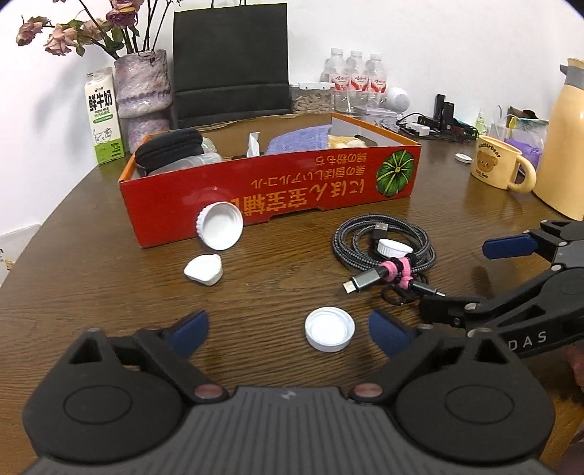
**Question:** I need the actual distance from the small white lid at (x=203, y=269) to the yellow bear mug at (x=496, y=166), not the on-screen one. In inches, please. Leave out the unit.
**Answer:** 18.9

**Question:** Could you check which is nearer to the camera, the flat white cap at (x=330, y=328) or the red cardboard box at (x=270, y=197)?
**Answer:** flat white cap

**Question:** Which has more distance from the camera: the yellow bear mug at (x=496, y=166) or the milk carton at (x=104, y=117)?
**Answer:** milk carton

